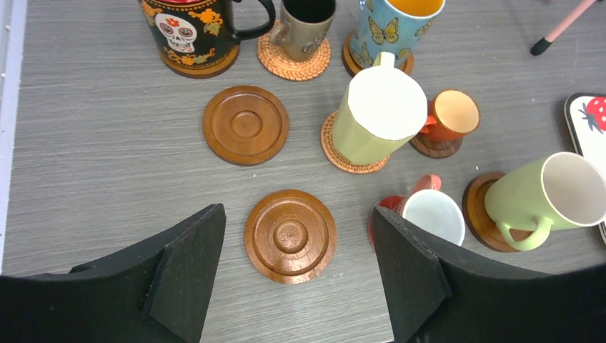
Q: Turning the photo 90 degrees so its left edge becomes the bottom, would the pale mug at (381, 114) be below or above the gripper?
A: Above
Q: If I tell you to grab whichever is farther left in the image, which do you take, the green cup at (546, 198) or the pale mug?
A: The pale mug
